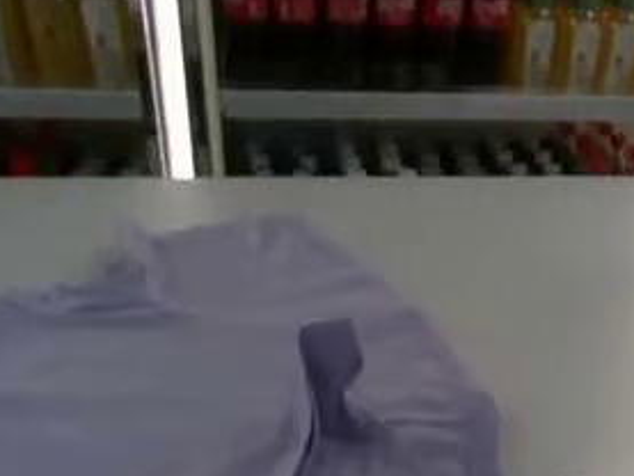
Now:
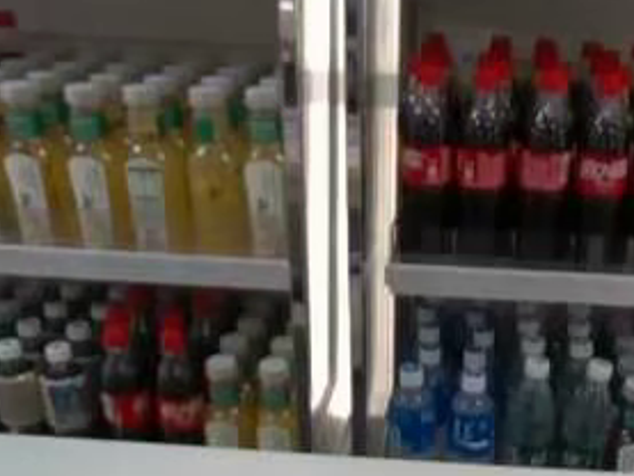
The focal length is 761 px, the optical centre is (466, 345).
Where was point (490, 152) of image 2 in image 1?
out of view
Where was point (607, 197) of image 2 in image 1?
[400, 27]
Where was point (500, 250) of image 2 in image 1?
[316, 76]
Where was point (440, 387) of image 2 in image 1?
hidden
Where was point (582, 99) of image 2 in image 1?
out of view
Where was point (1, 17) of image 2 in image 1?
out of view
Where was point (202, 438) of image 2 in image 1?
hidden
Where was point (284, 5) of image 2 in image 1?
out of view
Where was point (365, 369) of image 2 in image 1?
hidden
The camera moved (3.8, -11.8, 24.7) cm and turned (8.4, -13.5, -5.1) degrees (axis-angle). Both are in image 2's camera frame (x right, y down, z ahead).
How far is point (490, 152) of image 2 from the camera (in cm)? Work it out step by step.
Match in image 1: out of view, so can't triangulate
Estimated depth ≈ 88.4 cm
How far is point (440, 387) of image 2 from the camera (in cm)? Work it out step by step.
Match in image 1: hidden, so can't triangulate
Estimated depth ≈ 102.2 cm
